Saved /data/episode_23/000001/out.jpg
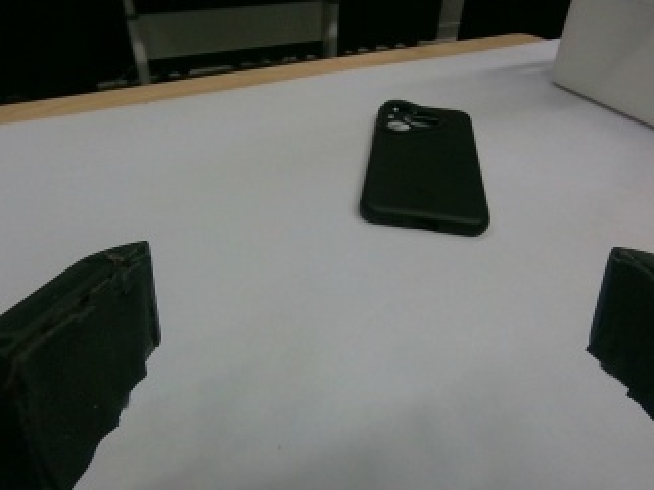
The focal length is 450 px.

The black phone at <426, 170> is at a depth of 295mm.
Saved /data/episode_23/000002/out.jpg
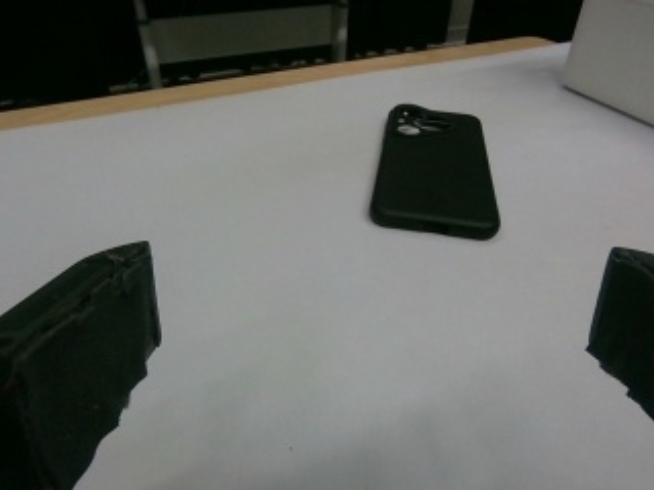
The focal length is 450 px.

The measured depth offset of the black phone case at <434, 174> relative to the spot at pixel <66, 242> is 49mm.
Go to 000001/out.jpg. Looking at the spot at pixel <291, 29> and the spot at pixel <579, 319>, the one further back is the spot at pixel <291, 29>.
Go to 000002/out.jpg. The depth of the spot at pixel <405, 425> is 169mm.
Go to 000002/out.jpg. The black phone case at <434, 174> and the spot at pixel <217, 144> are 164mm apart.
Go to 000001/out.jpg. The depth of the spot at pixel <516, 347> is 198mm.
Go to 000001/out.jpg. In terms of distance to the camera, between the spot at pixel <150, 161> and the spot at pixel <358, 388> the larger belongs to the spot at pixel <150, 161>.
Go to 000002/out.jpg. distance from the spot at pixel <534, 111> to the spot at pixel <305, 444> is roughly 377mm
